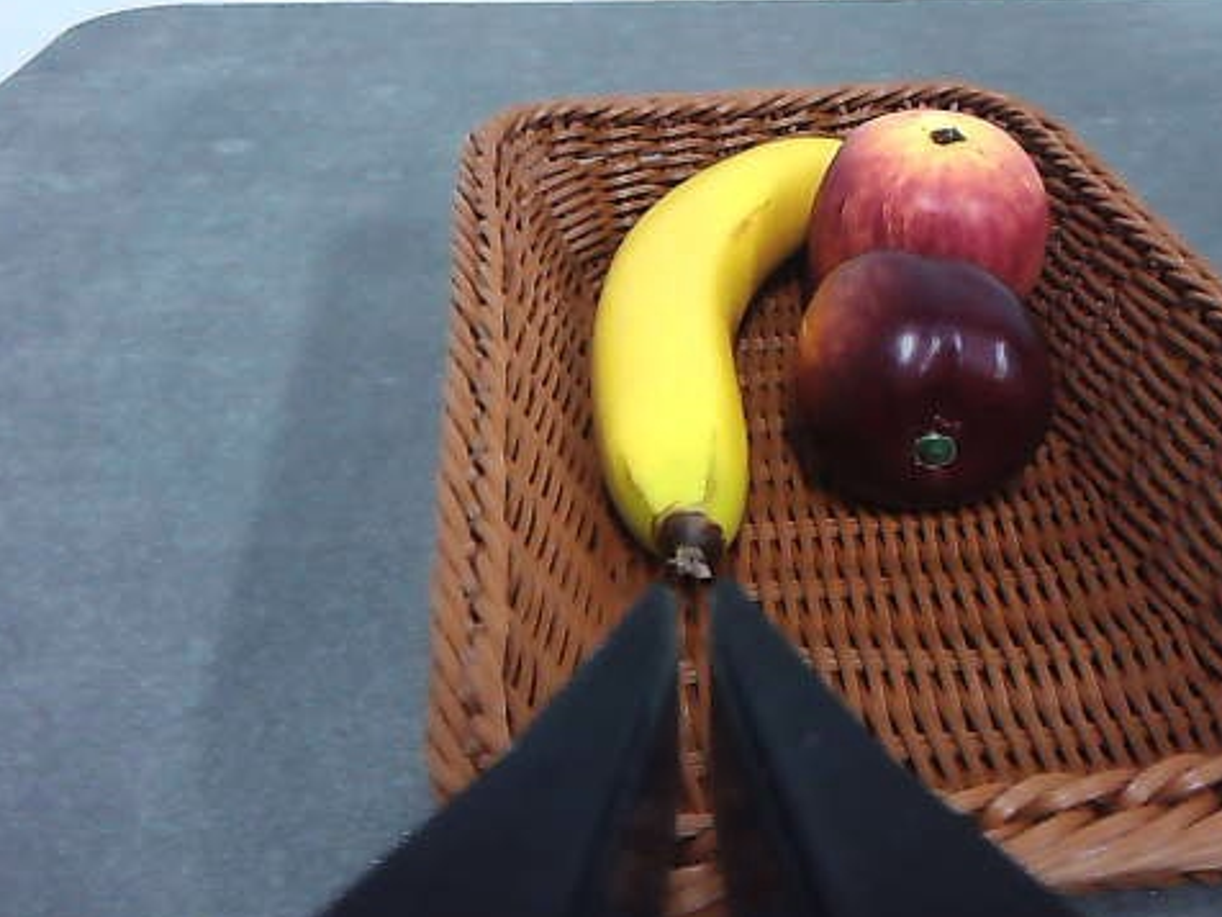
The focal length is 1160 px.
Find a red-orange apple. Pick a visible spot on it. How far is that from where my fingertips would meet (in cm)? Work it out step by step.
Where the fingertips would meet: pixel (704, 618), depth ≈ 12.3 cm
Red-orange apple: pixel (940, 183), depth ≈ 32.4 cm
Ahead = object depth - fingertip depth = 32.4 - 12.3 = 20.1 cm
Right of the fingertips ≈ 6.7 cm
Down from the fingertips ≈ -7.3 cm
Straight-line distance = sqrt(ahead^2 + right^2 + down^2) = sqrt(20.1^2 + 6.7^2 + (-7.3)^2) = 22.4 cm
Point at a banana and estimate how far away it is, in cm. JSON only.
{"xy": [689, 265], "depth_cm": 33.0}
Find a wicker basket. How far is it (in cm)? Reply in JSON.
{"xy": [1197, 656], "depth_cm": 26.3}
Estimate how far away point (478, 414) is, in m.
0.255
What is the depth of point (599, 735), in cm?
9.0
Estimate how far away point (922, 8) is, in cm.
70.8
